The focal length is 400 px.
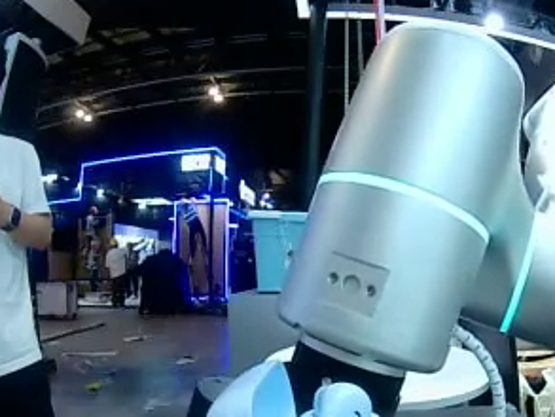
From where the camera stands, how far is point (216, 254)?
6.001 meters

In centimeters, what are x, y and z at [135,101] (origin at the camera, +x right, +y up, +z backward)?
(-233.5, 184.0, -615.0)

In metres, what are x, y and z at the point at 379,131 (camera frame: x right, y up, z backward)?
(0.048, 0.039, -0.189)

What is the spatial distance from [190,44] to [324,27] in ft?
8.433

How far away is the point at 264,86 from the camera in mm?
5701

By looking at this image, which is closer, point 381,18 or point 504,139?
point 504,139

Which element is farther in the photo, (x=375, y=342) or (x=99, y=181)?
(x=99, y=181)

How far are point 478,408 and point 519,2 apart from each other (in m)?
4.062

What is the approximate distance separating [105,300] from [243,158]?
3.167 m

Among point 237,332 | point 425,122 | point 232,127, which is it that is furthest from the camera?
point 232,127

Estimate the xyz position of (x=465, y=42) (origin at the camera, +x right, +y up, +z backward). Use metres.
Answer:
(0.093, 0.094, -0.184)

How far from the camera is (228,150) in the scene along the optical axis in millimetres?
6363

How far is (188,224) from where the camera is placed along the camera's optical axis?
242.93 inches

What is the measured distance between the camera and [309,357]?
18.1 cm

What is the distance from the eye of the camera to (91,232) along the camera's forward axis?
6.430m

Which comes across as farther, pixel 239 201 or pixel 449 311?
pixel 239 201

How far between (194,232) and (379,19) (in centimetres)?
432.3

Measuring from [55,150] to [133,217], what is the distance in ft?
7.243

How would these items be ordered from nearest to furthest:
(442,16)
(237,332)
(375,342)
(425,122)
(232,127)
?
(375,342) < (425,122) < (237,332) < (442,16) < (232,127)

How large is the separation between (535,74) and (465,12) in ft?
5.177

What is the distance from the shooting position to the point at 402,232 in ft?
0.546

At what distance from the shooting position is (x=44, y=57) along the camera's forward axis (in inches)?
129.98

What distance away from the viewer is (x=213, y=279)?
5914 millimetres
